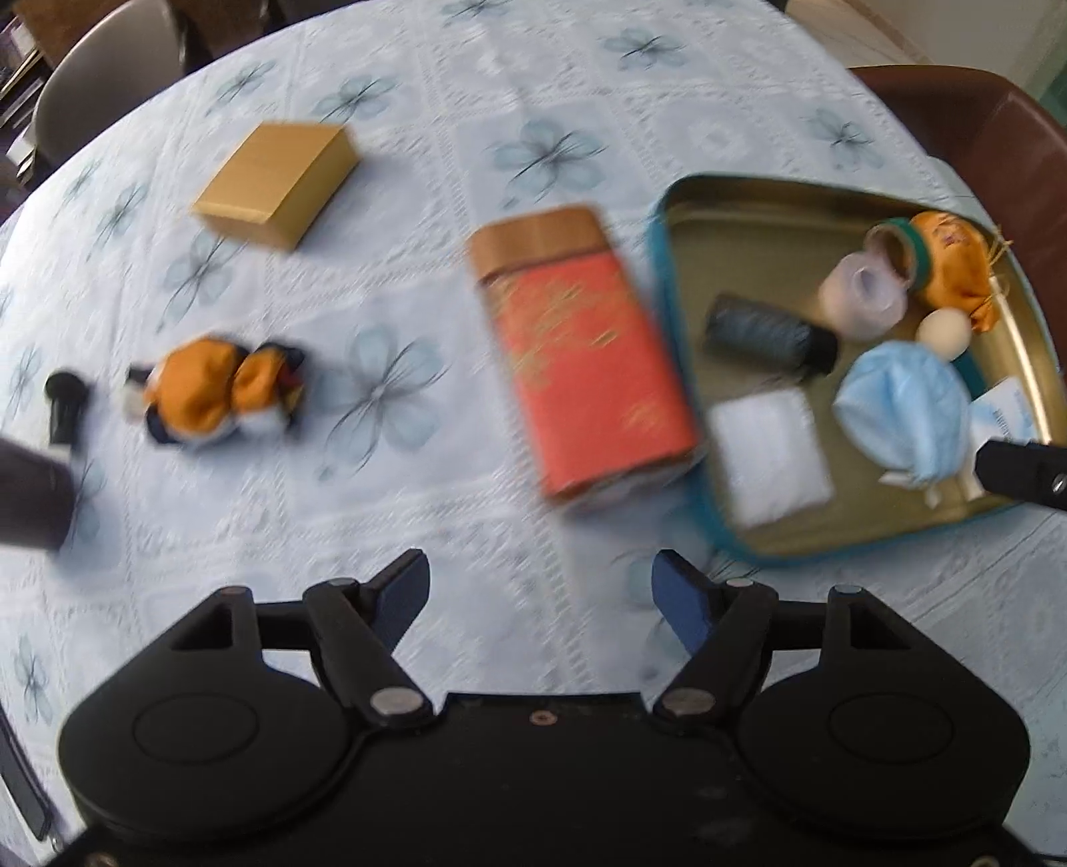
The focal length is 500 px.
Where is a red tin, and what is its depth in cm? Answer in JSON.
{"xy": [581, 347], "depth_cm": 18.5}
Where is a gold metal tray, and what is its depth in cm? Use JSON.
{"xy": [747, 221], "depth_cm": 26.9}
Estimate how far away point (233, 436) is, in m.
0.246
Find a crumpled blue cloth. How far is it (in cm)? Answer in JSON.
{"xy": [904, 411], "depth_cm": 21.1}
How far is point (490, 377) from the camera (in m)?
0.251
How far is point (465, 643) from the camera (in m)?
0.218
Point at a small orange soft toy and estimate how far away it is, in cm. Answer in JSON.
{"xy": [221, 394], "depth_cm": 21.5}
